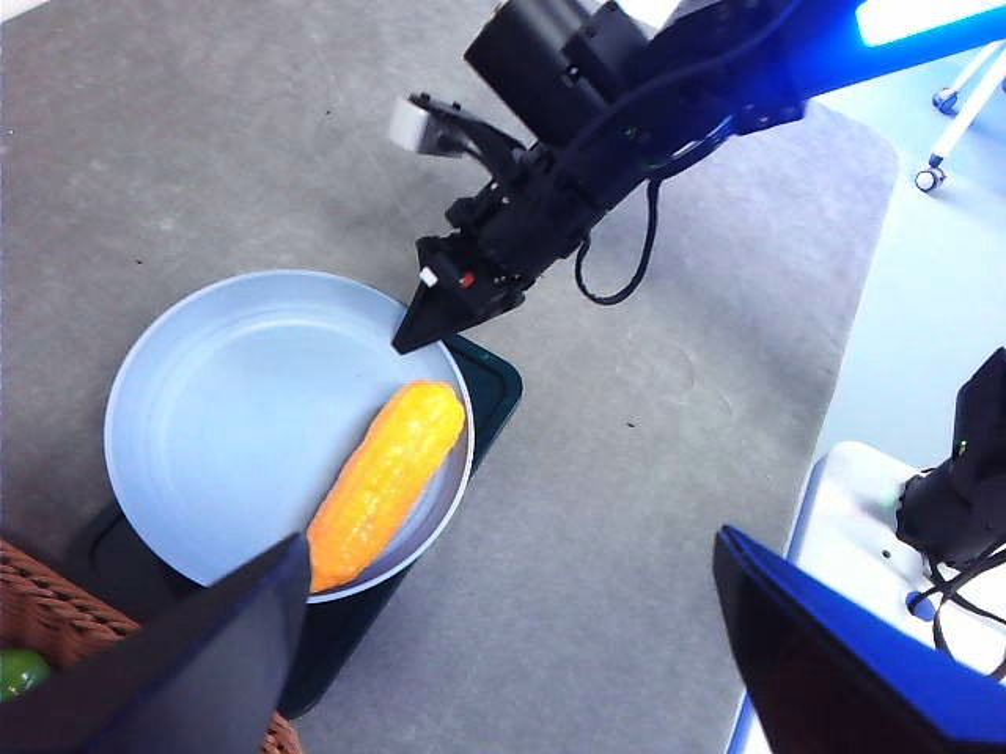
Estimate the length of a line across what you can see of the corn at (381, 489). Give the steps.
Real size ≈ 4.8 cm
Endpoints: (345, 464), (411, 509)
Apparent size = √((411 - 345)² + (509 - 464)²) = 80 px
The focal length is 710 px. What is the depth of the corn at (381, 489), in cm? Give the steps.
Depth = focal length × real size / apparent size = 710 × 4.8 / 80 = 42.6 cm
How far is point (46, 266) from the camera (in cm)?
51.1
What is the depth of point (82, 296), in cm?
50.2
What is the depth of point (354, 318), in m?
0.490
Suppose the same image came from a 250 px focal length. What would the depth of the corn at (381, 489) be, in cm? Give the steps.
Depth = focal length × real size / apparent size = 250 × 4.8 / 80 = 15.0 cm
